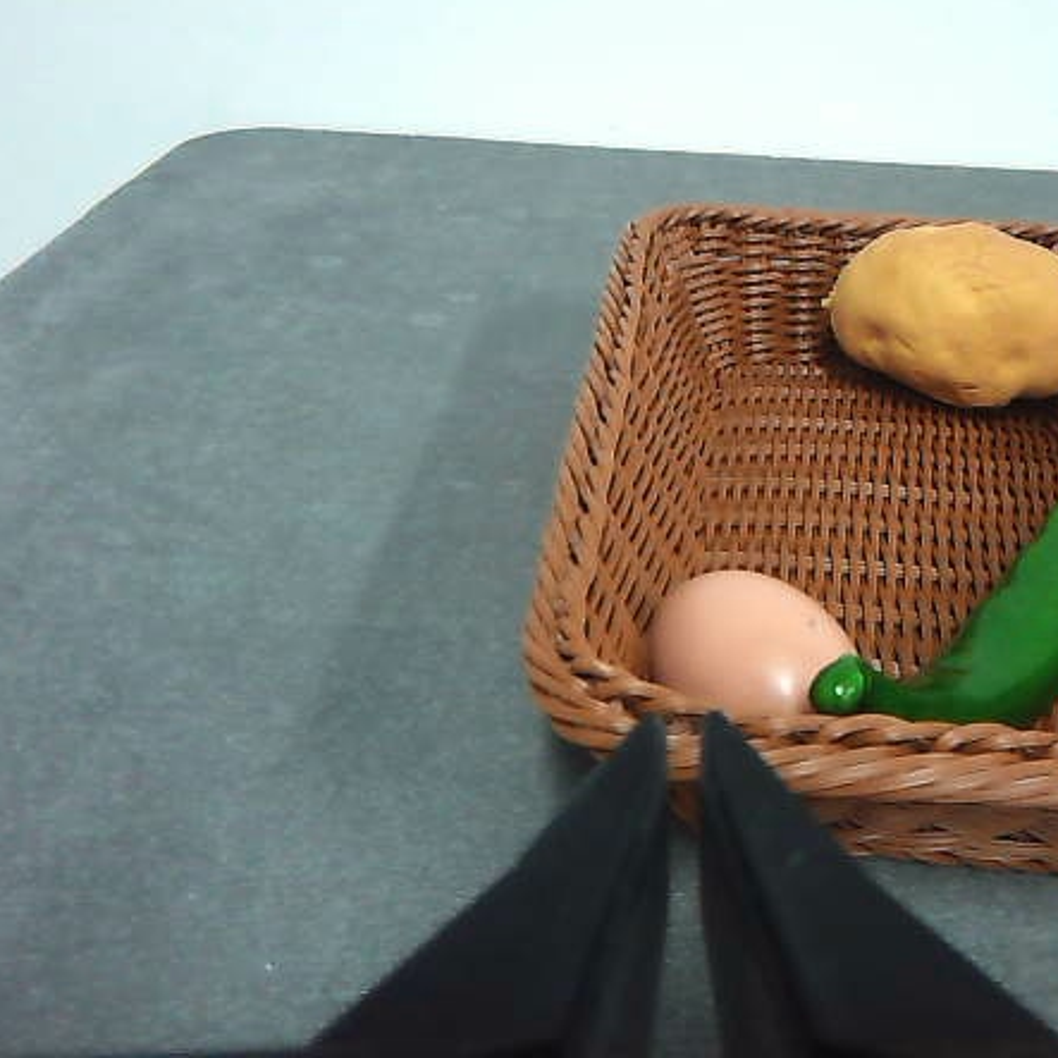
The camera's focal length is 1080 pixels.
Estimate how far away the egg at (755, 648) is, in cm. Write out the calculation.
True size ≈ 3.9 cm
Opposite edges: (662, 604), (814, 676)
Apparent size = sqrt((814 - 662)^2 + (676 - 604)^2) = 168 px
Depth = focal length * true size / apparent size = 1080 * 3.9 / 168 = 25.1 cm
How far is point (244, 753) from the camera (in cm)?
26.5
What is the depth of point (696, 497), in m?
0.35
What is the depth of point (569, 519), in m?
0.25
